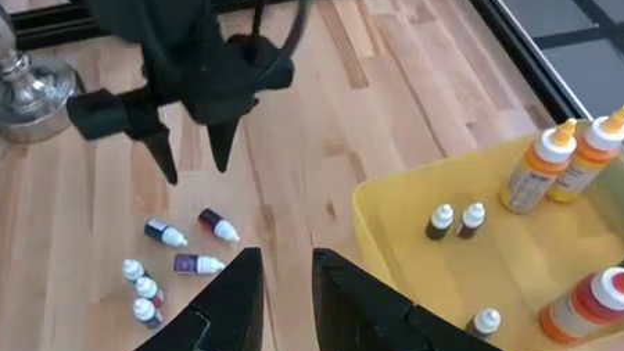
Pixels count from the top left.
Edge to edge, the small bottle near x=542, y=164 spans 3.3 cm.
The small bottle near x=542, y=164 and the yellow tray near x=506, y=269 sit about 10.4 cm from each other.
